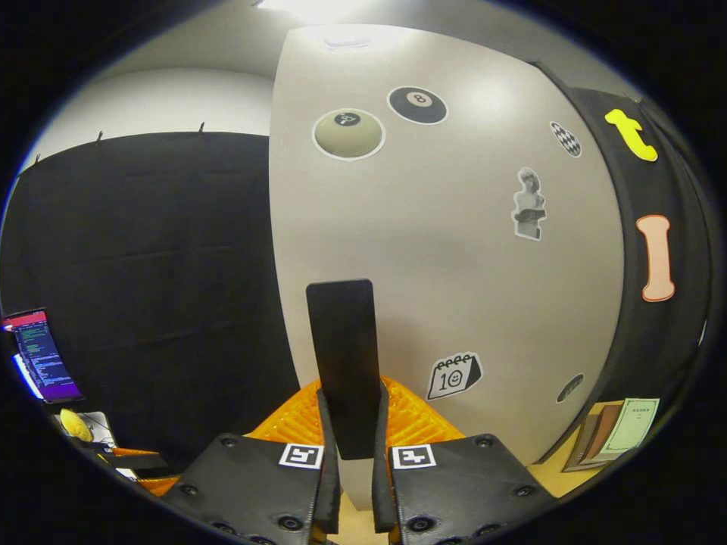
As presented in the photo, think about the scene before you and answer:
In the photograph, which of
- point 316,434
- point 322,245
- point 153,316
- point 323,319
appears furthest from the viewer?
point 153,316

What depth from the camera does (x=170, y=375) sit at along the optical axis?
389 millimetres

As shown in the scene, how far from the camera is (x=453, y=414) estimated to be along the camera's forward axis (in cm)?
13.7

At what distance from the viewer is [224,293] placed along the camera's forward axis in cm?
54.3

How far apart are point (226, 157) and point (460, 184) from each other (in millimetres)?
725

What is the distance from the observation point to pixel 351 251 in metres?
0.13

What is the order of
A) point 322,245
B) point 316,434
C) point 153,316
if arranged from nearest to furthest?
point 316,434
point 322,245
point 153,316

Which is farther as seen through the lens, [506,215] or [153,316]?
[153,316]

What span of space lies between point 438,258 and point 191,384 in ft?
2.09

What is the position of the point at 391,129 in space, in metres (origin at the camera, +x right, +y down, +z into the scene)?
(0.019, -0.106, 0.131)

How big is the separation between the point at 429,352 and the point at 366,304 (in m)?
0.07

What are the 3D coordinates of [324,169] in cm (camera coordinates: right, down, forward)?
(-2.2, -6.9, 12.9)

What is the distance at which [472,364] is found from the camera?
135mm

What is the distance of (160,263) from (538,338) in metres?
0.68

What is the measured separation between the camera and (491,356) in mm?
135

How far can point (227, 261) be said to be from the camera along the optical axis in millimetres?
562

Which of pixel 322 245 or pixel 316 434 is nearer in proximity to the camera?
pixel 316 434

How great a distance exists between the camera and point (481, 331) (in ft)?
0.44

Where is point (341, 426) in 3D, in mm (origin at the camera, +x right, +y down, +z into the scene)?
(-10, 86, 96)

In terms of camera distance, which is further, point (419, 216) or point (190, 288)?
point (190, 288)

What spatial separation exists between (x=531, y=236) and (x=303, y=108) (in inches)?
7.29

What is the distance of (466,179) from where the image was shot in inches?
5.22

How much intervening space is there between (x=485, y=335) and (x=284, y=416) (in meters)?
0.12
